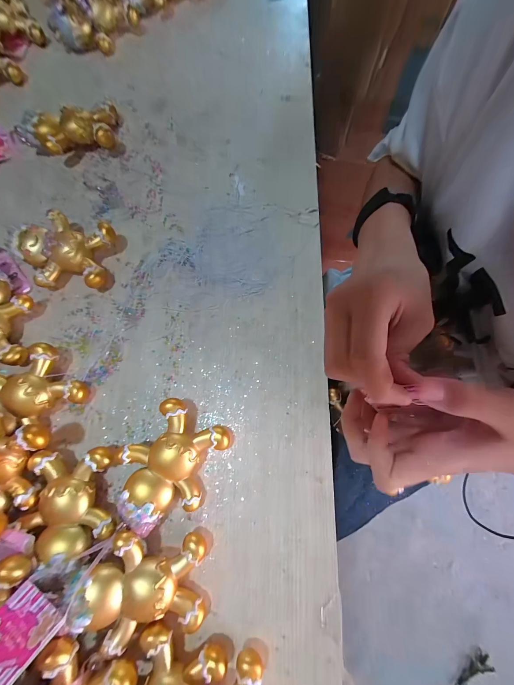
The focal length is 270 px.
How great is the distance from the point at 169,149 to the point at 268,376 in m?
0.321

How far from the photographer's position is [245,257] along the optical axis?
0.318m

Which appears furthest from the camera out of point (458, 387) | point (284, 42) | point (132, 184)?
point (284, 42)

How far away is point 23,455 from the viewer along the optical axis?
23.6 centimetres

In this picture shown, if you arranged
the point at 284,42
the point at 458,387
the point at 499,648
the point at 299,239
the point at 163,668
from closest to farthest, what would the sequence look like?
the point at 458,387, the point at 163,668, the point at 299,239, the point at 284,42, the point at 499,648

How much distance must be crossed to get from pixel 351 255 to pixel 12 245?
72.3 centimetres

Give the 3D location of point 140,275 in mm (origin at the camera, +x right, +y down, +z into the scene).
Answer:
(-130, -72, 321)

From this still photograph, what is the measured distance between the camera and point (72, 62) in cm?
43.7

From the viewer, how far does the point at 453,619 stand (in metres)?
0.705

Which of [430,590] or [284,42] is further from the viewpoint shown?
[430,590]

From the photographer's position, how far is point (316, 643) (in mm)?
198

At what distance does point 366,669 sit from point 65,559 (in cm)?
99.9

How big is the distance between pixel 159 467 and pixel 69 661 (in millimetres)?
136

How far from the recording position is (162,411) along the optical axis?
0.245 meters

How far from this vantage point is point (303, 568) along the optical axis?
0.216 m

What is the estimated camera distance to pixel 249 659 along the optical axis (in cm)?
18.5

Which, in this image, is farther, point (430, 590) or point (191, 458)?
point (430, 590)

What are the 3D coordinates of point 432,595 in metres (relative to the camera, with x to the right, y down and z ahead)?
(0.551, 0.795, 0.734)

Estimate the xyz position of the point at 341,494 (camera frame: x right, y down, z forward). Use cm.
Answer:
(10.5, 18.7, 30.4)

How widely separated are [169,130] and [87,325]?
0.927 feet

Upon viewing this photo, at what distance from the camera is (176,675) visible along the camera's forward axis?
0.608 ft

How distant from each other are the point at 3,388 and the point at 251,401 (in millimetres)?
235

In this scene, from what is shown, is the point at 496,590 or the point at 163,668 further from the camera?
the point at 496,590
